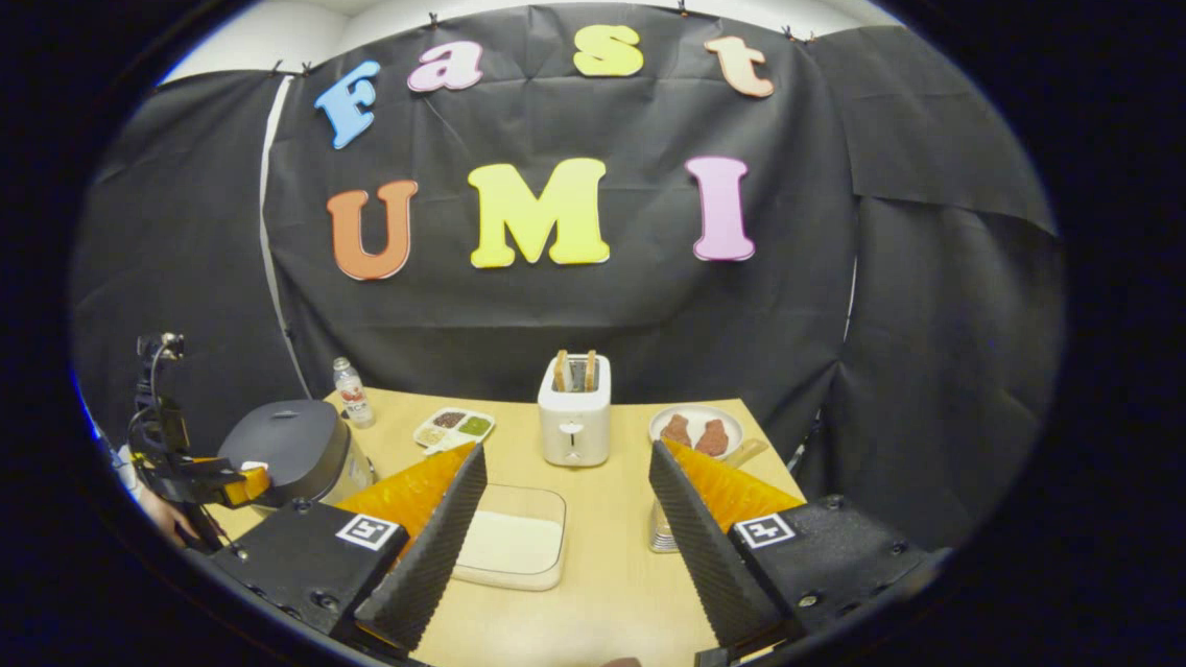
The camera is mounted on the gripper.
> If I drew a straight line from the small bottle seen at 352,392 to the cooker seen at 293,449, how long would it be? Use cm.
I get 34 centimeters.
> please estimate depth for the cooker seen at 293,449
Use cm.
Maybe 32 centimeters.
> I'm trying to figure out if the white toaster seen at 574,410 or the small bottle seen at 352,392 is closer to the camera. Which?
It looks like the white toaster is nearer.
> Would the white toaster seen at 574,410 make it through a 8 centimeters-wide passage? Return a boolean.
False
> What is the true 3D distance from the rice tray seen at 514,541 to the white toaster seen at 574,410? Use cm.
Looks like 26 centimeters.
